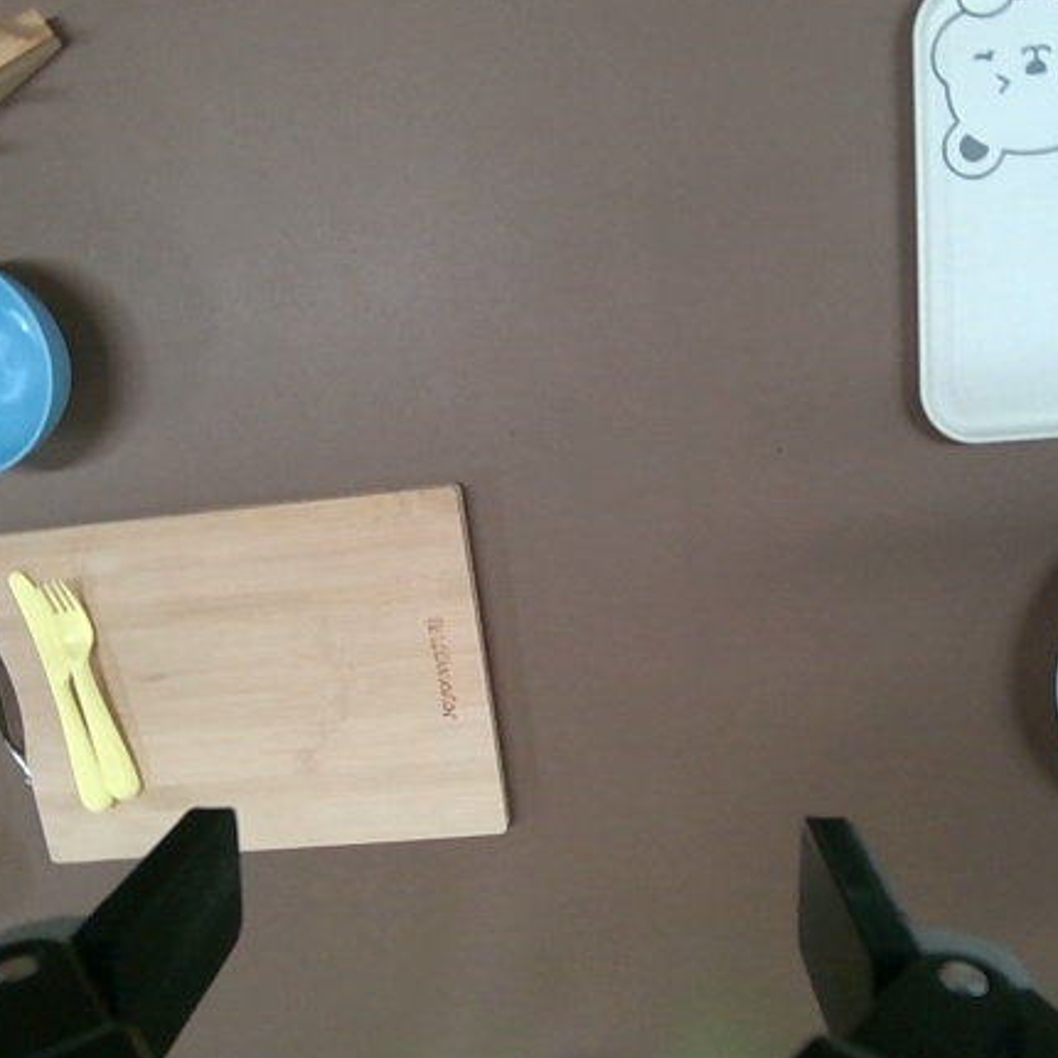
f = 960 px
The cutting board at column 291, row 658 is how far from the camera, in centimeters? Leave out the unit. 62.6
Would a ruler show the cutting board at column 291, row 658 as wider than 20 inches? No
